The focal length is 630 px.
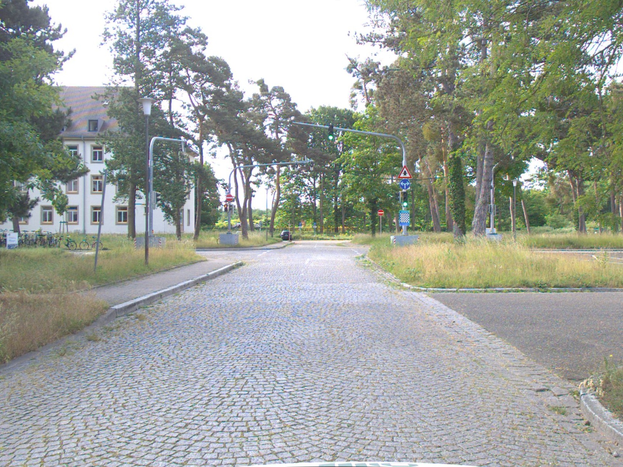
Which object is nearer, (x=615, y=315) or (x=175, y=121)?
(x=615, y=315)

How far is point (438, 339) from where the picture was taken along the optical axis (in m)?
8.97

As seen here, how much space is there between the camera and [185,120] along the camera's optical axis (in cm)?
5283

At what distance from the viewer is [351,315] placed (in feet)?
36.3

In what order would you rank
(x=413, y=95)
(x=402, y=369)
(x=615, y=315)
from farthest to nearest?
1. (x=413, y=95)
2. (x=615, y=315)
3. (x=402, y=369)

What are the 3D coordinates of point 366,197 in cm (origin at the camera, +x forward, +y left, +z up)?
(6267, -556, 342)

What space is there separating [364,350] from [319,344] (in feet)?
2.05

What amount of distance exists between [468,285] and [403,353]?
29.8ft

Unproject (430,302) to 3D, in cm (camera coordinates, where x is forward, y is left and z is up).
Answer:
(1369, -261, -145)

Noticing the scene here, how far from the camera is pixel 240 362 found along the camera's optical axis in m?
7.21

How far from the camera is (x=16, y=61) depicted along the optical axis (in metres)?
9.13

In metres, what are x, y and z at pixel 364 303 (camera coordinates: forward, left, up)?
(12.68, -1.07, -1.36)

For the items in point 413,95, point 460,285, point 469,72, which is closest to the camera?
point 469,72

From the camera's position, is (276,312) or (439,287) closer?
(276,312)

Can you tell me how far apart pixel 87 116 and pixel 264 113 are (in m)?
22.2

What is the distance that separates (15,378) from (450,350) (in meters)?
5.18

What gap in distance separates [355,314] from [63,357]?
5039 millimetres

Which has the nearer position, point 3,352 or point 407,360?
point 407,360

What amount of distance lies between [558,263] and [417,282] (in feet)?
16.4

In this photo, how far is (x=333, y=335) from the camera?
355 inches

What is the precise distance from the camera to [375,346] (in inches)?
329

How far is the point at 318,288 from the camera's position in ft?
52.7

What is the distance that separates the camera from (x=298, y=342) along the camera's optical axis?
8.51 meters
